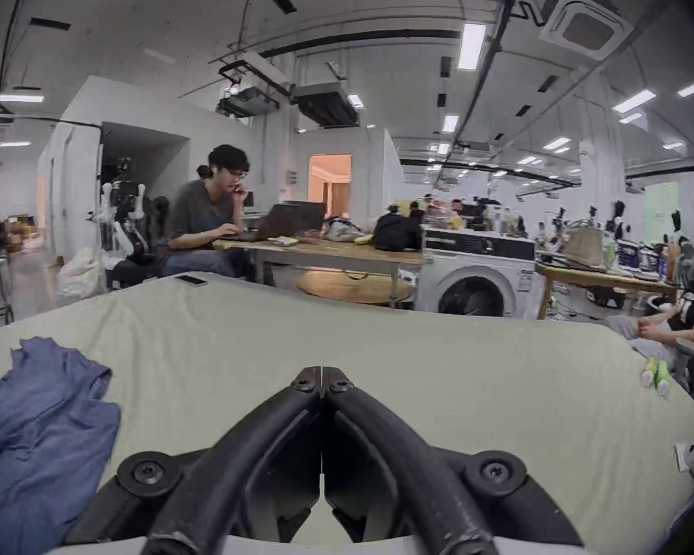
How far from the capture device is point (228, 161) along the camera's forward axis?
1.180 meters

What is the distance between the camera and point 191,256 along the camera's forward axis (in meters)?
1.176

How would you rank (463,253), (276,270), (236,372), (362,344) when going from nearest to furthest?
(236,372), (362,344), (463,253), (276,270)

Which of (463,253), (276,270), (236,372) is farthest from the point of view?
(276,270)

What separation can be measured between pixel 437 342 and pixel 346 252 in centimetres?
58.1

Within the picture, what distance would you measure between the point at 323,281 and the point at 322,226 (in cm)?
36.3

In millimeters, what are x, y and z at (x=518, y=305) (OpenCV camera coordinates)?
(874, 152, 1091)

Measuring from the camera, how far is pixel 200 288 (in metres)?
0.864

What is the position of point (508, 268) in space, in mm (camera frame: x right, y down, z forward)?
(776, -32, 1057)

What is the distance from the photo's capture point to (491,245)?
3.510 feet

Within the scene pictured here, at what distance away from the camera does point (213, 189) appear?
122.5 centimetres

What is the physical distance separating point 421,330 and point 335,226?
0.826 metres

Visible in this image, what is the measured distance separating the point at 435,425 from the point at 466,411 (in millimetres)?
75

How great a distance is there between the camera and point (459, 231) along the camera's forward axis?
3.662 ft

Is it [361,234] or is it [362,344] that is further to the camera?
[361,234]

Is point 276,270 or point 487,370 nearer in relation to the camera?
point 487,370

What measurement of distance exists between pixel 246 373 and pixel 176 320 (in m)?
0.318

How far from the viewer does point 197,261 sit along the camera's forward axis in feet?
3.823

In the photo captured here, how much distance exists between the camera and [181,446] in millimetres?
249

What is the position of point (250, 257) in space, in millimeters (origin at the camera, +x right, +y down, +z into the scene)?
(-557, -112, 1379)

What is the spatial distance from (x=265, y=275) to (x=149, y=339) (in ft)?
3.267

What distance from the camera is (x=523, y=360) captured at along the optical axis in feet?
1.768

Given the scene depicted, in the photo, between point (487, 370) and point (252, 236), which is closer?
point (487, 370)
